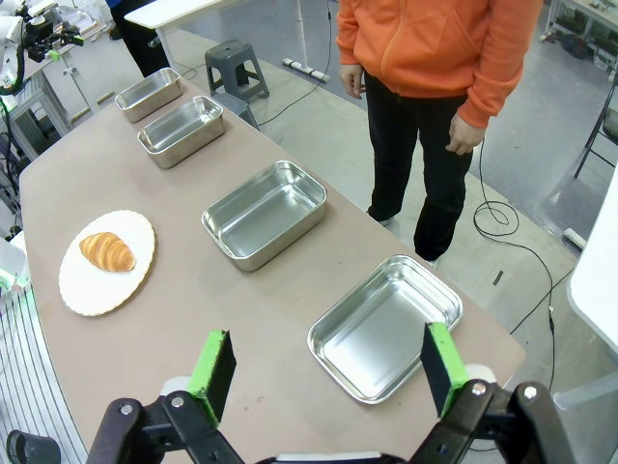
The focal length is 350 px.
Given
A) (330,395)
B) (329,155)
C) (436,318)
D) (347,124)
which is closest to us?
(330,395)

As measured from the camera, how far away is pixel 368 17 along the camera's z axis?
680 mm

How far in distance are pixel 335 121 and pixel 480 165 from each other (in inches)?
35.15

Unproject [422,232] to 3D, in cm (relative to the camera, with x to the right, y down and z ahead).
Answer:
(44.5, -2.7, 132.4)

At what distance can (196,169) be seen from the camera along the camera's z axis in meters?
0.680

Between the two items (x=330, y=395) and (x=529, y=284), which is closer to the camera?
(x=330, y=395)

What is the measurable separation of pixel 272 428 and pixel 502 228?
4.937 feet

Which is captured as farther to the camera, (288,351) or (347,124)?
(347,124)

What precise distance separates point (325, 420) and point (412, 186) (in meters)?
1.488

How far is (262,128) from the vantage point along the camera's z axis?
209.1cm

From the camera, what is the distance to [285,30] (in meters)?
2.849

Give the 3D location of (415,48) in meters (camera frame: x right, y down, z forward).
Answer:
(0.219, -0.392, 0.621)

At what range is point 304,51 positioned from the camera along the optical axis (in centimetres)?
244.3

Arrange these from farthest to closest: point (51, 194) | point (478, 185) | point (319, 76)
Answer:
1. point (319, 76)
2. point (478, 185)
3. point (51, 194)

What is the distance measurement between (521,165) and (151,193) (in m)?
1.852

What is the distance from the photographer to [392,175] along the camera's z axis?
4.221 feet

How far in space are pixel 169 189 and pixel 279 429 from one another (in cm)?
49.2

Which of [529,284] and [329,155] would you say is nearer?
[529,284]

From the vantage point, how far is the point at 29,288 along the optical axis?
0.717m

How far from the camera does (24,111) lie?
1142 millimetres

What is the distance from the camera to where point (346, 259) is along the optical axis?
1.735 ft

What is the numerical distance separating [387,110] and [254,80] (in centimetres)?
167.6

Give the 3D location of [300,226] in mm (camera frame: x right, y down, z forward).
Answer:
(-13, -19, 530)
